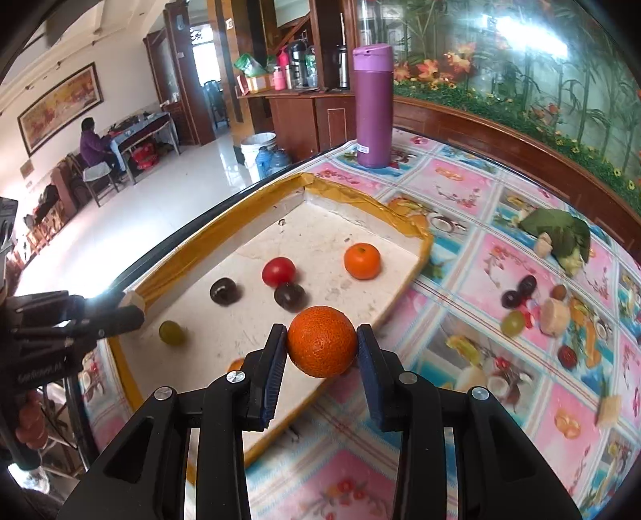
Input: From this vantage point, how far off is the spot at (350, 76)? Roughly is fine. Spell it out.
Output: One hundred nine centimetres.
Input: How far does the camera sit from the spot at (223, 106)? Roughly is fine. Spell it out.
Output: Three hundred forty-three centimetres.
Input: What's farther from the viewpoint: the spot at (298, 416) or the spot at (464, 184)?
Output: The spot at (464, 184).
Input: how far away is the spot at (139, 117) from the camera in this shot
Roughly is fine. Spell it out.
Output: Two hundred sixty-five centimetres.
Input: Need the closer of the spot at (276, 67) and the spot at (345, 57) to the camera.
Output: The spot at (345, 57).
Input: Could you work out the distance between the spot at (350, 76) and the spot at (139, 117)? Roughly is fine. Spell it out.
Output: Three hundred seventy-three centimetres.
